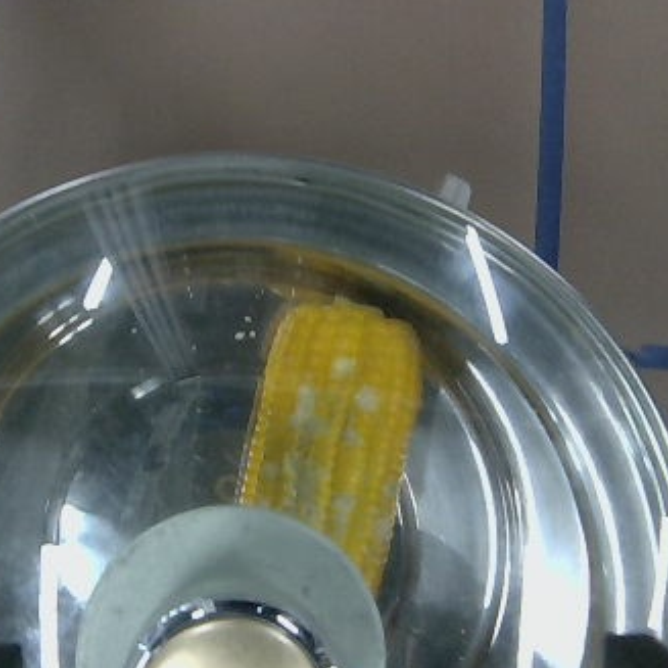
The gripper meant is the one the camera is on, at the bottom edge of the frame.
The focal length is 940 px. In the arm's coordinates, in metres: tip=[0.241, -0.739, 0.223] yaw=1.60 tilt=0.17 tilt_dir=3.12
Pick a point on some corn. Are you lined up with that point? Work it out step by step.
Corn: pixel (340, 397)
Going straight down, the gripper lands at: (297, 620)
Error right in the picture ≈ 0.019 m
Error up in the picture ≈ 0.044 m
Picture right, in the arm's axes = (cos(yaw), sin(yaw)) = (cos(1.60), sin(1.60)) = (-0.029, 1.000)
Picture up, in the arm's axes = (-sin(yaw), cos(yaw)) = (-1.000, -0.029)
Move = error right × picture right + error up × picture up = 0.019 × (-0.029, 1.000) + 0.044 × (-1.000, -0.029) = (-0.045, 0.018) m
New position = tip + move = (0.241, -0.739) + (-0.045, 0.018) = (0.196, -0.721) m
Distance to move = √((-0.045)² + 0.018²) = 0.048 m
Lined up (within 0.02 m)? 0.048 ≥ 0.02, so no
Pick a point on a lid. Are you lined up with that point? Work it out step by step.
Lid: pixel (50, 403)
Going straight down, the gripper lands at: (297, 620)
Error right in the picture ≈ -0.075 m
Error up in the picture ≈ 0.043 m
Picture right, in the arm's axes = (cos(yaw), sin(yaw)) = (cos(1.60), sin(1.60)) = (-0.029, 1.000)
Picture up, in the arm's axes = (-sin(yaw), cos(yaw)) = (-1.000, -0.029)
Move = error right × picture right + error up × picture up = -0.075 × (-0.029, 1.000) + 0.043 × (-1.000, -0.029) = (-0.041, -0.076) m
New position = tip + move = (0.241, -0.739) + (-0.041, -0.076) = (0.200, -0.815) m
Distance to move = √((-0.041)² + (-0.076)²) = 0.086 m
Lined up (within 0.02 m)? 0.086 ≥ 0.02, so no
